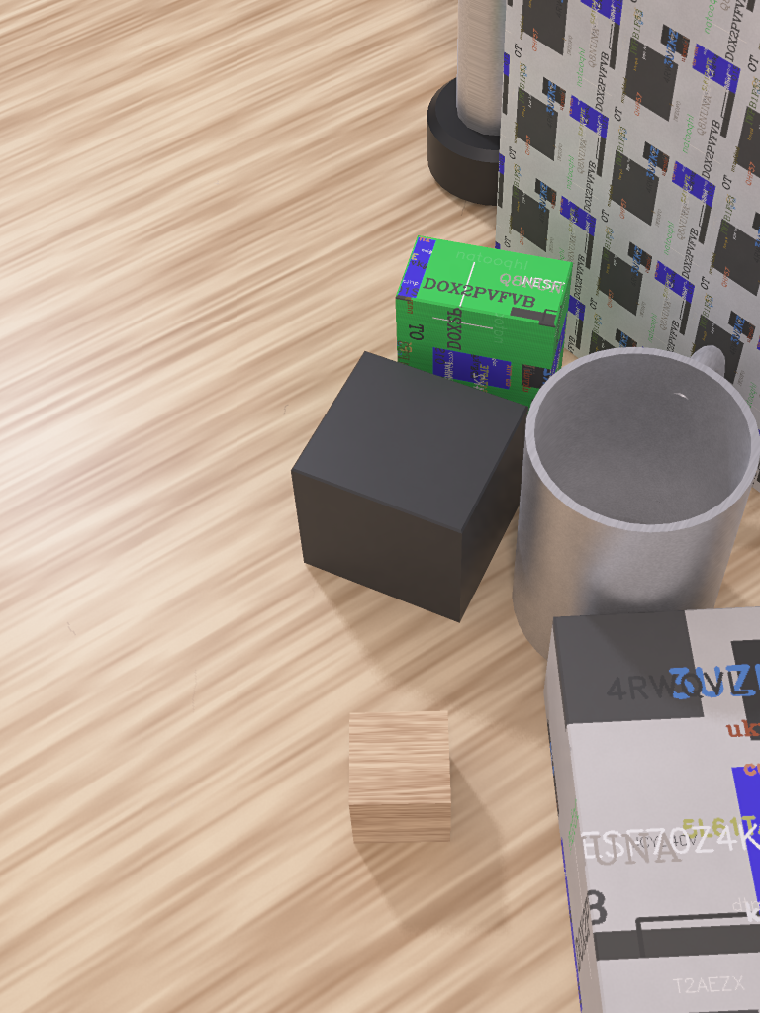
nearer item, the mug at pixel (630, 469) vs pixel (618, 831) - pixel (618, 831)
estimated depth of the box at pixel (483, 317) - 54.9 cm
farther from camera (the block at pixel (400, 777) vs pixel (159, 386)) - pixel (159, 386)
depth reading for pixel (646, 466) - 56.1 cm
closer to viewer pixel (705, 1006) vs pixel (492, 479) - pixel (705, 1006)
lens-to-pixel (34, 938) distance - 50.6 cm
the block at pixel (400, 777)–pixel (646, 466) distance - 15.9 cm
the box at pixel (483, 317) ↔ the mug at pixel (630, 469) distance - 8.4 cm
